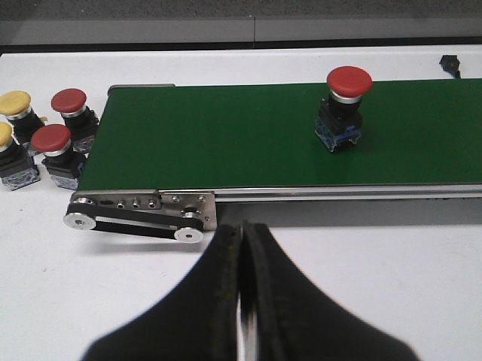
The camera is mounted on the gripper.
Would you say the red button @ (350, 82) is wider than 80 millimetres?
Nope.
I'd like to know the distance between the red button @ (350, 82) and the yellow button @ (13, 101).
360 millimetres.
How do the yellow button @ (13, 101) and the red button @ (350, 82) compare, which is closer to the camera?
The red button.
